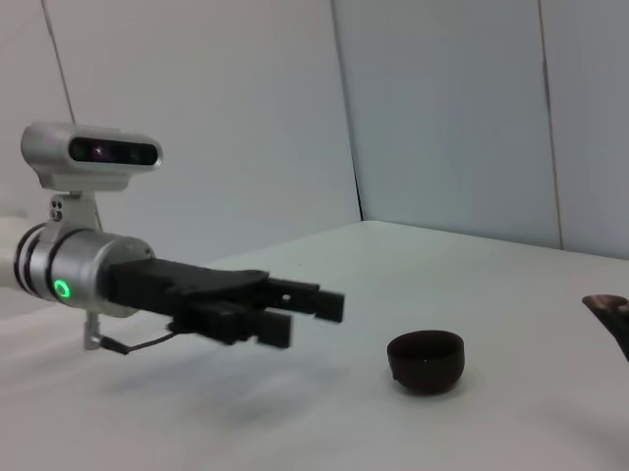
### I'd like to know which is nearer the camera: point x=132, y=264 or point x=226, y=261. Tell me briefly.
point x=132, y=264

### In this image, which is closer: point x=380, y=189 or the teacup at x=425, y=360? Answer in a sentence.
The teacup at x=425, y=360 is closest.

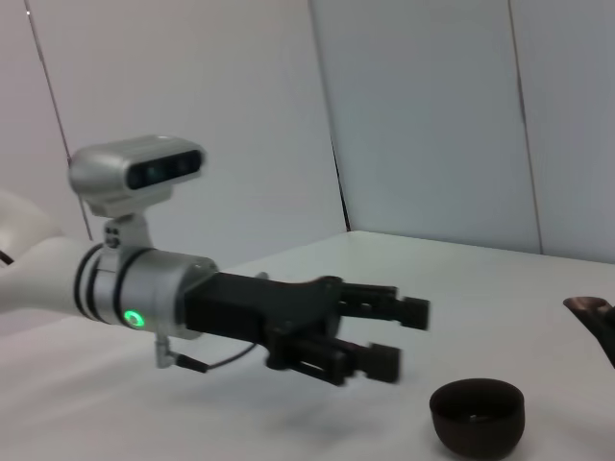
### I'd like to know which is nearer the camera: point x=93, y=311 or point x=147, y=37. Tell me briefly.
point x=93, y=311

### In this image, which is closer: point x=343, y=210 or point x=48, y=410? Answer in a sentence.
Point x=48, y=410 is closest.

